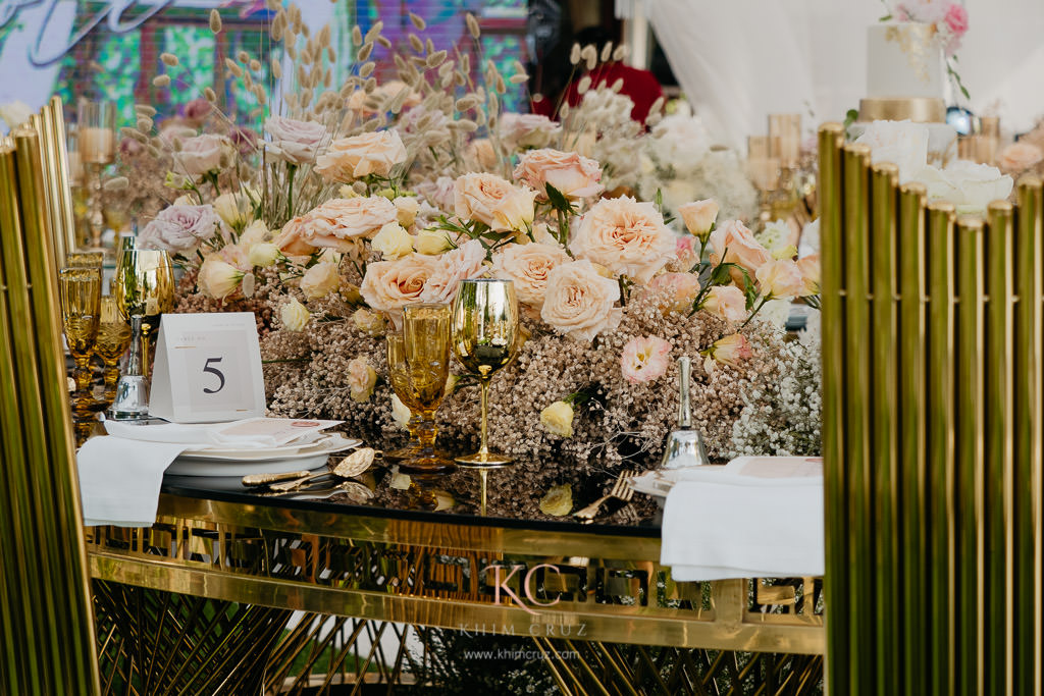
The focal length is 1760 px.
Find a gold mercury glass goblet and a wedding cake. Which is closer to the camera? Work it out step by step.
Gold mercury glass goblet: pixel (484, 345), depth: about 197.6 cm
Wedding cake: pixel (903, 73), depth: about 345.6 cm
Compare the depths: 197.6 < 345.6
Answer: gold mercury glass goblet
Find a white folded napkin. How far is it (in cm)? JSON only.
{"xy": [745, 520], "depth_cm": 168.7}
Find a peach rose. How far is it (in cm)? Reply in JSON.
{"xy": [624, 237], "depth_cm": 206.8}
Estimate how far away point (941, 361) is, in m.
1.563
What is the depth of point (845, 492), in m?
1.585
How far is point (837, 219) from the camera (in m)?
1.556
